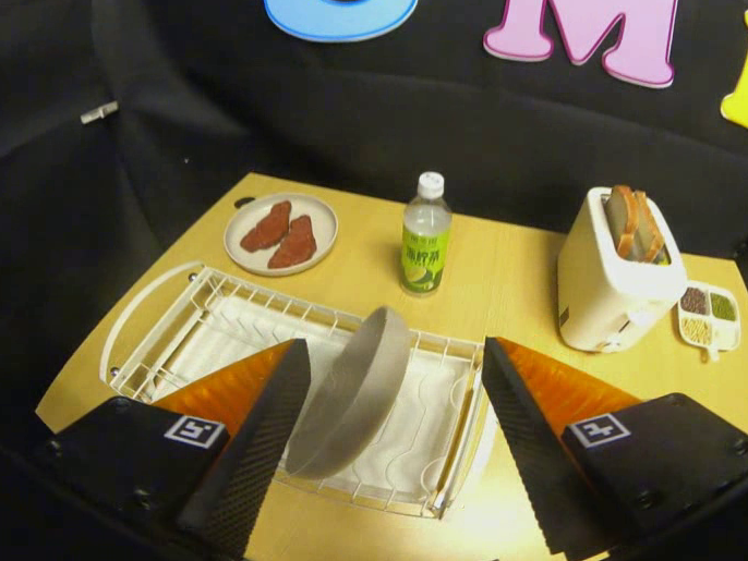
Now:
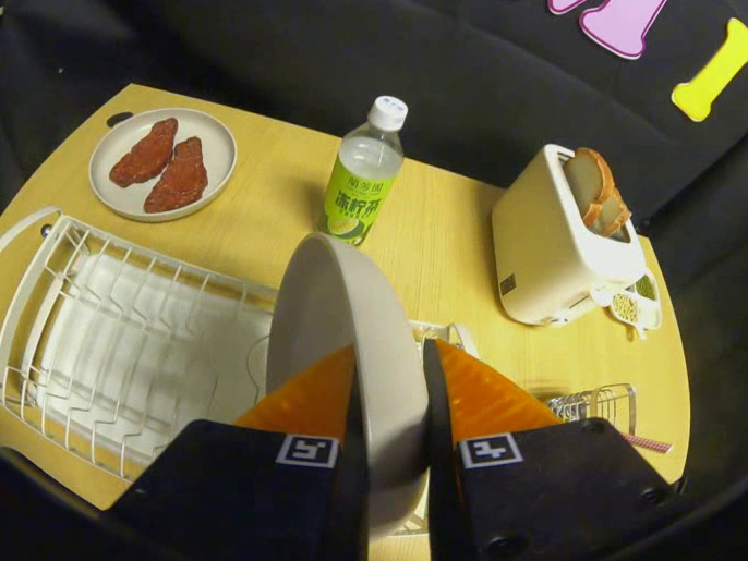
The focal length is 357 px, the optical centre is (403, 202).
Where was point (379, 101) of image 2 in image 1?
[422, 177]
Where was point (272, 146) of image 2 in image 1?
[367, 219]
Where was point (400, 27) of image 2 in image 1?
[454, 107]
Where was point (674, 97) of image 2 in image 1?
[724, 112]
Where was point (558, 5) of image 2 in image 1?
[578, 56]
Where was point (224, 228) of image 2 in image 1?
[328, 280]
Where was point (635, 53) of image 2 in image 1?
[666, 80]
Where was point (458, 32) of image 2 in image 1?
[501, 101]
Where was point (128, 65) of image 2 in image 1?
[246, 159]
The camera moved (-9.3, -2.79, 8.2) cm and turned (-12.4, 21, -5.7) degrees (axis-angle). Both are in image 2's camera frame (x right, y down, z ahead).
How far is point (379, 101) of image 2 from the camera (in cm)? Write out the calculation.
In image 1: (422, 177)
Lens distortion: too large to triangulate
Depth by eye ≈ 28.3 cm
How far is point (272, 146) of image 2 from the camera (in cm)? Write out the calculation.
In image 1: (367, 219)
Lens distortion: too large to triangulate
Depth by eye ≈ 48.1 cm
